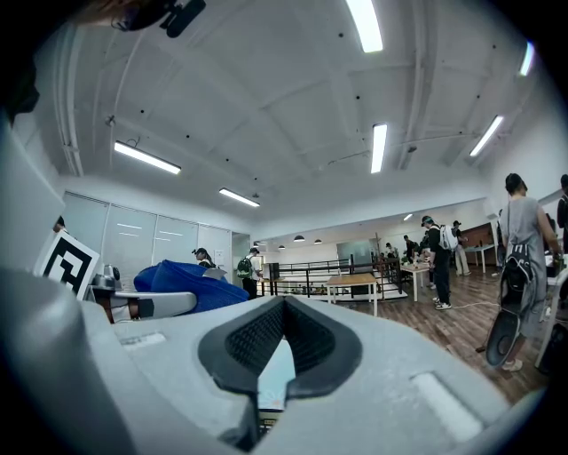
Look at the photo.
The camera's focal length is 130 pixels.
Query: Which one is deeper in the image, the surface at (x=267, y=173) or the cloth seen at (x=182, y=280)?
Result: the surface at (x=267, y=173)
